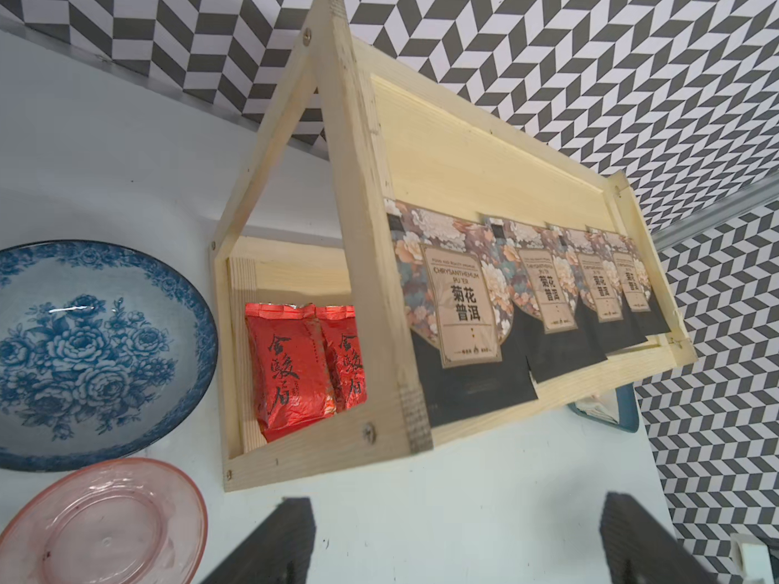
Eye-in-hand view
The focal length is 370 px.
The lateral correction needed for the blue-patterned bowl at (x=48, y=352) is to the left.
Looking down the gripper's axis, the fingertips are behind the blue-patterned bowl by 12.4 cm.
